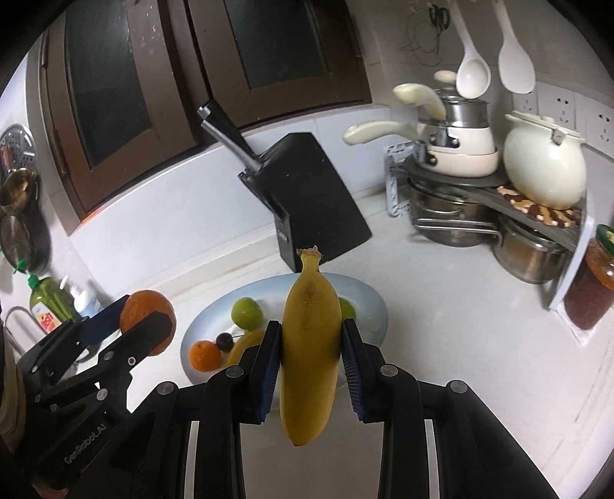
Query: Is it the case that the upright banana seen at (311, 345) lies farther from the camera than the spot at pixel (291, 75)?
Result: no
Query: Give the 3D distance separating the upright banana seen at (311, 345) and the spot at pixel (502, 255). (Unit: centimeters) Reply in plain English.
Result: I get 39.3 cm.
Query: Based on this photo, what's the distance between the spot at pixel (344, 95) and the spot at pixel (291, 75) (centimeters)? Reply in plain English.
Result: Looks like 13.3 cm.
